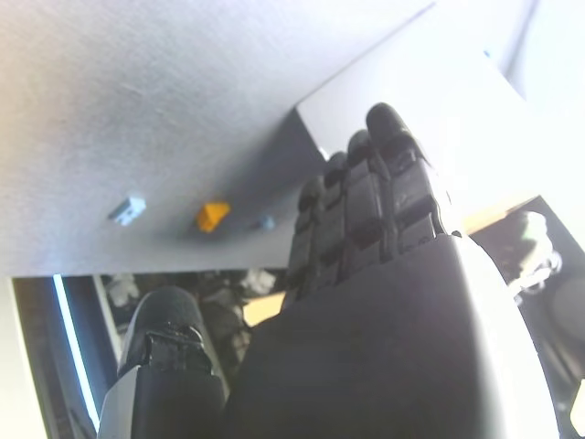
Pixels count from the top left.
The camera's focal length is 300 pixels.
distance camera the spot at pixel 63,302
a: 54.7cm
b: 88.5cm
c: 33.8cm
a
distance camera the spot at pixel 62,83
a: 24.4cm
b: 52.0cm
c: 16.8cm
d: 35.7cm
c
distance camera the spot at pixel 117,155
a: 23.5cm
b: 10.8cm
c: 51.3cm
a
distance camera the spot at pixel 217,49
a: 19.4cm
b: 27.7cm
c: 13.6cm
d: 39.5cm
a
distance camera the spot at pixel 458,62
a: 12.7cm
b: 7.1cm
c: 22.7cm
c
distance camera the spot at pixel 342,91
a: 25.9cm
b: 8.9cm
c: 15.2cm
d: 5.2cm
a
